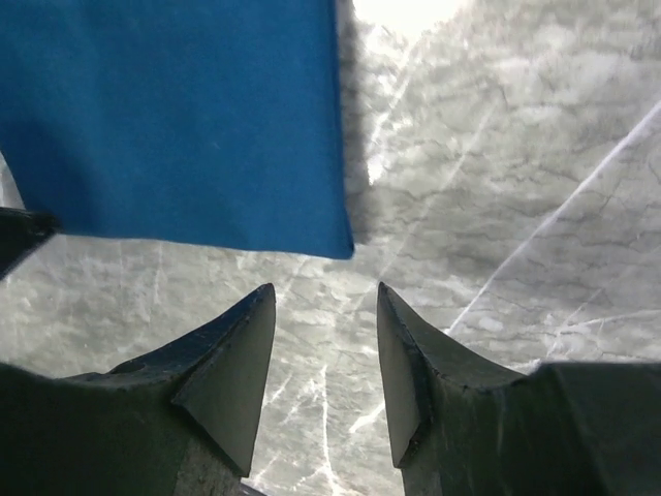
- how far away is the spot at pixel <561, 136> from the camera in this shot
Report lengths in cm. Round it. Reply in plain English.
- The camera's distance to the spot at pixel <561, 136> comes out to 14 cm.
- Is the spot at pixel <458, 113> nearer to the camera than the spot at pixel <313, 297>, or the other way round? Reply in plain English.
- Between the spot at pixel <313, 297> and the spot at pixel <458, 113>, the lens is nearest to the spot at pixel <458, 113>.
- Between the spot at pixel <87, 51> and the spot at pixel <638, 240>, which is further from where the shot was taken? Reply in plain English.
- Between the spot at pixel <638, 240> and the spot at pixel <87, 51>, the greater distance from the camera belongs to the spot at pixel <87, 51>.
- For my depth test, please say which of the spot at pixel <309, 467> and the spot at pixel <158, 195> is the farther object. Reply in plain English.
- Of the pair the spot at pixel <309, 467> and the spot at pixel <158, 195>, the one farther out is the spot at pixel <309, 467>.
